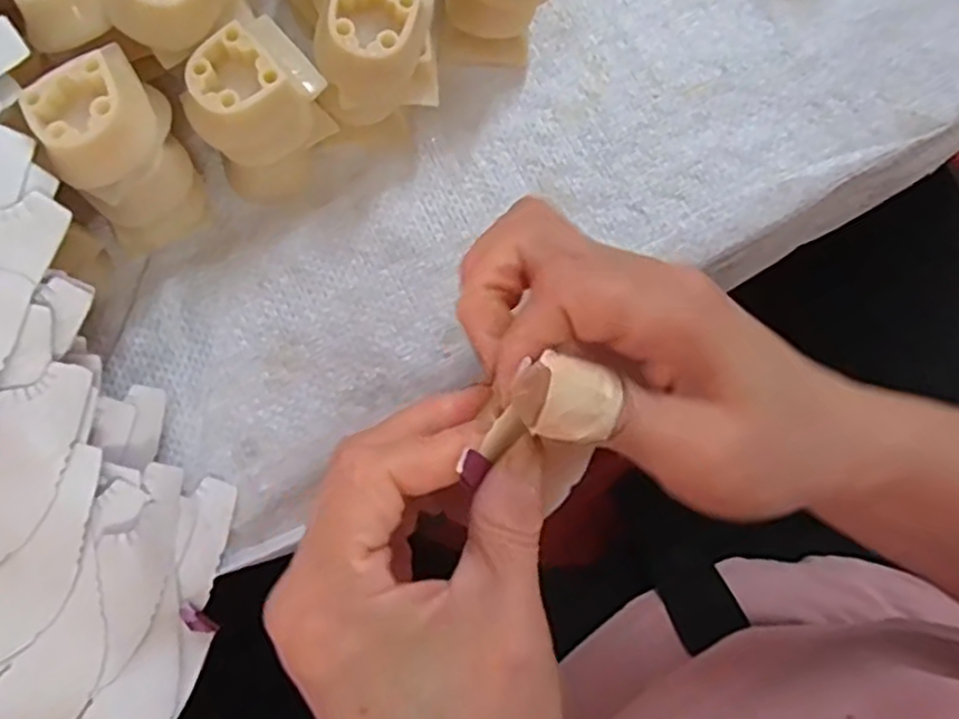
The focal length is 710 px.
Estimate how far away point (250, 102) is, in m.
0.252
